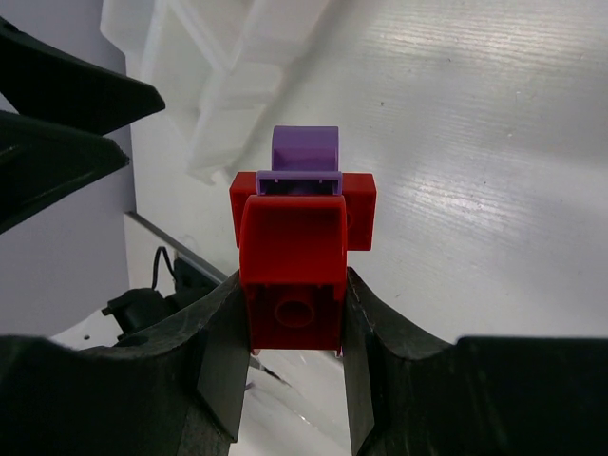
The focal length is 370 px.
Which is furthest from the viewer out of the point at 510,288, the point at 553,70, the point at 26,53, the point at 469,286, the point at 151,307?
the point at 151,307

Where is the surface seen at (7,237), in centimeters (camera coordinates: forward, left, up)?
(61.3, 50.6, -1.8)

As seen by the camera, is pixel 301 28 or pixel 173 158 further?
pixel 173 158

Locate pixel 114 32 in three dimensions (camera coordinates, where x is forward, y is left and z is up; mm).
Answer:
(480, 256, 252)

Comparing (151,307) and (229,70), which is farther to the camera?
(151,307)

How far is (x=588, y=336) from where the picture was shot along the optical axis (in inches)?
10.17

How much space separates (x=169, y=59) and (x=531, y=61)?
0.356m

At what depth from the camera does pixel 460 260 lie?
309 mm

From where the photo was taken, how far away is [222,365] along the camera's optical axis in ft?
0.300

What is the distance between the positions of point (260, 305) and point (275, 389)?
0.463m

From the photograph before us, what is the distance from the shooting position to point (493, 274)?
0.293 metres

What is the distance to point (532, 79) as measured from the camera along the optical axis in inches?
9.69

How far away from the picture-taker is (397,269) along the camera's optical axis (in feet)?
1.158

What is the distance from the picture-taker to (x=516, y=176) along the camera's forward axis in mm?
266

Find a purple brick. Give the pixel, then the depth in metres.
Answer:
(304, 150), 0.172 metres

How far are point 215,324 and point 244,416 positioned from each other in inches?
24.57

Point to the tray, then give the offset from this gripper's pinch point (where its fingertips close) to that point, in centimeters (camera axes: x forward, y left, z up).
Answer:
(222, 85), offset (18.7, 7.5, 14.5)

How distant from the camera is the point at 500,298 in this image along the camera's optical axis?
29.4 centimetres

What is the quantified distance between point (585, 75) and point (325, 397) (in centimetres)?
41.6
